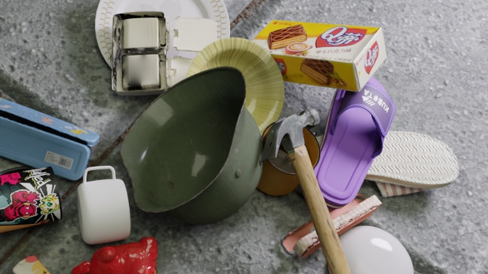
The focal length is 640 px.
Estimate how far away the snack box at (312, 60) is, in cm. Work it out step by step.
Edge pixels: (253, 40), (386, 50)
Actual span across the line of sight ≈ 23.6 cm
Span in pixels = √((386 - 253)² + (50 - 40)²) = 133 px
Distance from the camera = focal length × actual span / span in pixels = 640 × 23.6 / 133 = 113.6 cm
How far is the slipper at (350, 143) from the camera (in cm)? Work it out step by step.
Edge pixels: (374, 78), (331, 207)
Actual span across the line of sight ≈ 22.8 cm
Span in pixels = √((374 - 331)² + (207 - 78)²) = 136 px
Distance from the camera = focal length × actual span / span in pixels = 640 × 22.8 / 136 = 107.3 cm
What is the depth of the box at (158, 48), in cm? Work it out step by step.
Edge pixels: (111, 37), (219, 37)
Actual span across the line of sight ≈ 18.7 cm
Span in pixels = 219 - 111 = 108 px
Distance from the camera = focal length × actual span / span in pixels = 640 × 18.7 / 108 = 110.8 cm
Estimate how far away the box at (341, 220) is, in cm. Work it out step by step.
Edge pixels: (286, 251), (378, 198)
Actual span across the line of sight ≈ 17.5 cm
Span in pixels = √((378 - 286)² + (251 - 198)²) = 106 px
Distance from the camera = focal length × actual span / span in pixels = 640 × 17.5 / 106 = 105.7 cm
